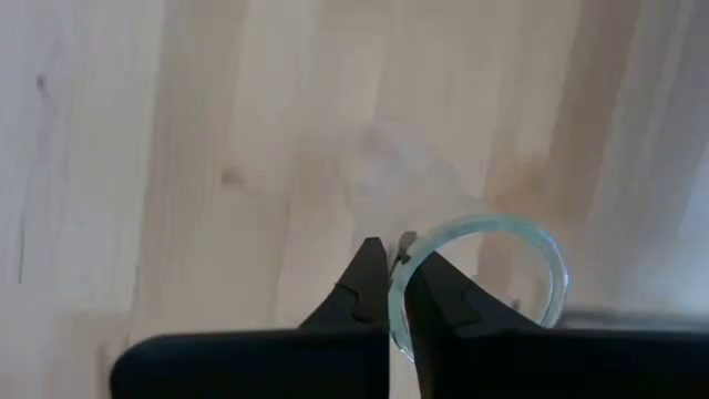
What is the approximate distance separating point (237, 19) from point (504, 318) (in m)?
0.236

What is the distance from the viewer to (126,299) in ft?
0.783

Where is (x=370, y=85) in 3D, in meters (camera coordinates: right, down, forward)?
(0.012, -0.078, 0.247)

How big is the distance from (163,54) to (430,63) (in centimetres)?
17.5

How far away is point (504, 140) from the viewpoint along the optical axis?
26.8 cm

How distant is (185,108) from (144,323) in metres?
0.147

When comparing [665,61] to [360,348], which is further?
[665,61]

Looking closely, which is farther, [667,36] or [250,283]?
[667,36]

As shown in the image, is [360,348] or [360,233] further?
[360,233]

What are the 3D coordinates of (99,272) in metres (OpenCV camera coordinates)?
(-0.166, 0.047, 0.234)

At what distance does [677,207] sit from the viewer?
0.301m

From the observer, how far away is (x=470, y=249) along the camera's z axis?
0.901 feet

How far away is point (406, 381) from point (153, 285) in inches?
7.83

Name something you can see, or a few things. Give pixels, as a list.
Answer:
- held clear vase (486, 261)

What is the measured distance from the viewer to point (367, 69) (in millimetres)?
245

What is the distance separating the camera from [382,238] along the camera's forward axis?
26.2cm

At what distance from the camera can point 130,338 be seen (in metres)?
0.242

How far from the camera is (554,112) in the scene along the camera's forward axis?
0.890ft
